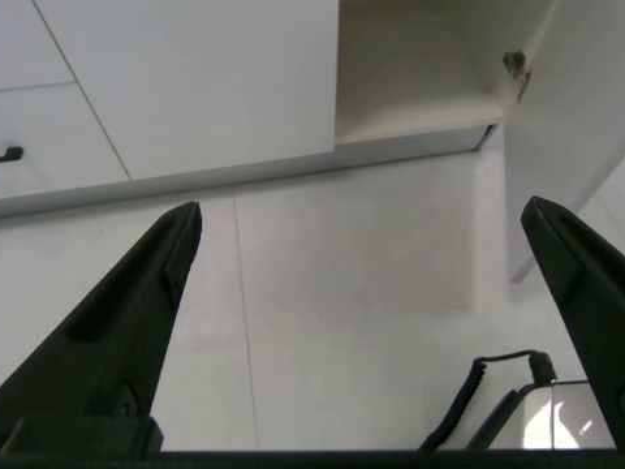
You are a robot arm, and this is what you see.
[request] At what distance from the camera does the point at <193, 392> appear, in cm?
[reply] roughly 67 centimeters
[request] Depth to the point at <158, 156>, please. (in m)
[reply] roughly 0.76 meters
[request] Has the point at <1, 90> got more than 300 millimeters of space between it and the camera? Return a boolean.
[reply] true
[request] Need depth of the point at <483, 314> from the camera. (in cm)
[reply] roughly 74 centimeters
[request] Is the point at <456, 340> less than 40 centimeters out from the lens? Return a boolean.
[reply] false
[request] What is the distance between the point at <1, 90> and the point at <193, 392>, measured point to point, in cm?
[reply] roughly 52 centimeters
